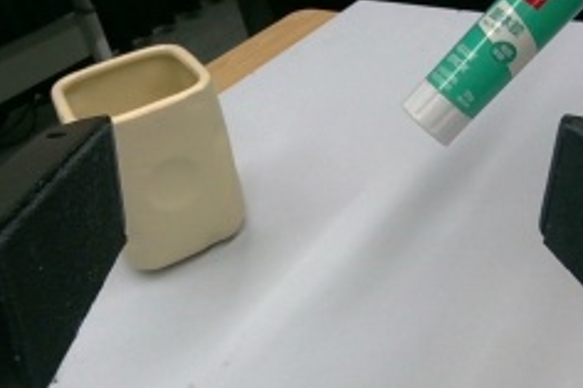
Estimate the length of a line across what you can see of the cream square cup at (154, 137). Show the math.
Real size ~ 12.6 cm
Opposite edges: (116, 58), (207, 245)
Apparent size = sqrt((207 - 116)**2 + (245 - 58)**2) = 208 px
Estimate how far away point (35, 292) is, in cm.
7.4
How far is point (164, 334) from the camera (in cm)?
29.1
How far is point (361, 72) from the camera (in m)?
0.497
